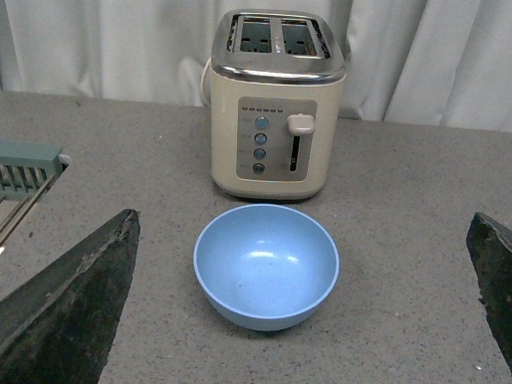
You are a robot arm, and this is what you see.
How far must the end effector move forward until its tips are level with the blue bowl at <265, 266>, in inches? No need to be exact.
Something like 9 inches.

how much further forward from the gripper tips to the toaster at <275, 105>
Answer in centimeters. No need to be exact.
It's 31 centimeters.

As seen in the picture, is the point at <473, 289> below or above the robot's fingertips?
The point at <473, 289> appears below the robot's fingertips in the picture.

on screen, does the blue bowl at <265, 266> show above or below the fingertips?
The blue bowl at <265, 266> appears below the fingertips in the 2D image.

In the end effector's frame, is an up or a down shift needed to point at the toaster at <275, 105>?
You'd move down.

